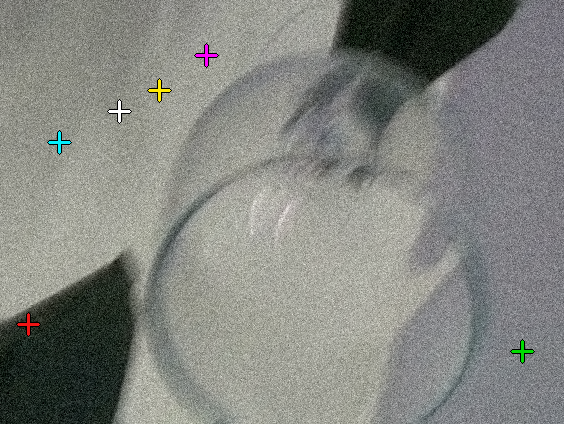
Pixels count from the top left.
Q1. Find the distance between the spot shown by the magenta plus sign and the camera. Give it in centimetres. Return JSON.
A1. {"result_cm": 40.5}

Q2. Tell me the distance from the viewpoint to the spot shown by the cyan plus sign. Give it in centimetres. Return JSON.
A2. {"result_cm": 32.7}

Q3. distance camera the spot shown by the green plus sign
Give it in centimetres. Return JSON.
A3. {"result_cm": 65.7}

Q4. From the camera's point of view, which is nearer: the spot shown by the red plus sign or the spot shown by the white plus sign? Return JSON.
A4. {"result": "spot shown by the red plus sign"}

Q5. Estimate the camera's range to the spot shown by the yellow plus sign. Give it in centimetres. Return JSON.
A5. {"result_cm": 37.8}

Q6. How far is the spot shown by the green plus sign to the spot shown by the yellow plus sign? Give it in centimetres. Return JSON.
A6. {"result_cm": 43.0}

